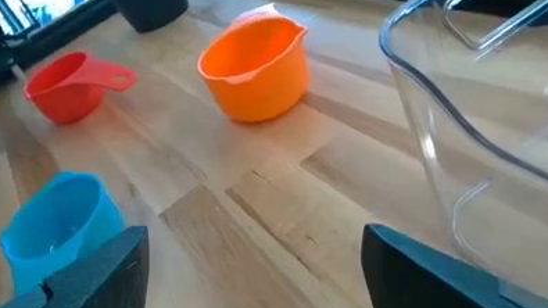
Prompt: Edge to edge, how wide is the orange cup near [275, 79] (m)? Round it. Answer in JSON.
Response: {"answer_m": 0.08}

